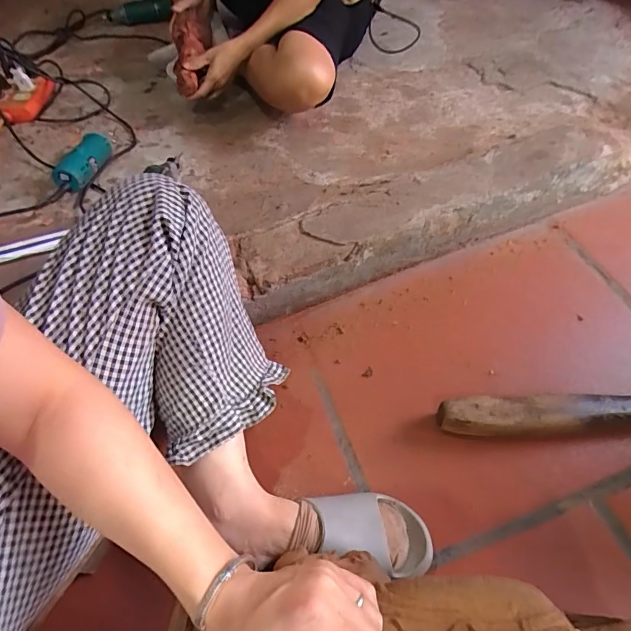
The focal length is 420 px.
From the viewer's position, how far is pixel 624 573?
46.8 cm

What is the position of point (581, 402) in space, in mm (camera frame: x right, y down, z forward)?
(353, 115, 552)

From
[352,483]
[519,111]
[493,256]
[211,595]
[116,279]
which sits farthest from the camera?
[519,111]

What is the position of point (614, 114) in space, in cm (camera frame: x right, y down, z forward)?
(70.6, -47.4, 98.2)

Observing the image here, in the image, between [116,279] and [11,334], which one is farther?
[116,279]

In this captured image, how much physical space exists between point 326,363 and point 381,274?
0.623ft

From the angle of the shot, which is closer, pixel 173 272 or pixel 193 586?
pixel 193 586

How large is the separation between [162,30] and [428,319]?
1.07 meters

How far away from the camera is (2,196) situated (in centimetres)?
79.6

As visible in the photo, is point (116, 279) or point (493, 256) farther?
point (493, 256)

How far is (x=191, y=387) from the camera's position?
42.9 cm

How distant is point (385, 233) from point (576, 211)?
444 millimetres

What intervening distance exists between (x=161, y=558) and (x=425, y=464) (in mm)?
357

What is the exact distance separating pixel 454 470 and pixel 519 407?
117 mm

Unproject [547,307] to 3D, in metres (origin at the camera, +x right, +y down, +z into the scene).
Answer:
(0.382, -0.013, 0.683)

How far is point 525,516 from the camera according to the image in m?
0.51

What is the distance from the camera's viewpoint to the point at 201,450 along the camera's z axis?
0.43 m

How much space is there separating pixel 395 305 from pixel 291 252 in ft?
0.63

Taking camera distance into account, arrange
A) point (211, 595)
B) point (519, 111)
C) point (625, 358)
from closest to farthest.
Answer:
point (211, 595) → point (625, 358) → point (519, 111)

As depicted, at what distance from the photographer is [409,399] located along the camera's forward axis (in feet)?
1.96

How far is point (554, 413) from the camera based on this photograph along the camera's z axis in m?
0.53

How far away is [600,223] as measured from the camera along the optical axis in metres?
0.77

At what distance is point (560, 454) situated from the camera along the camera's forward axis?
549 millimetres
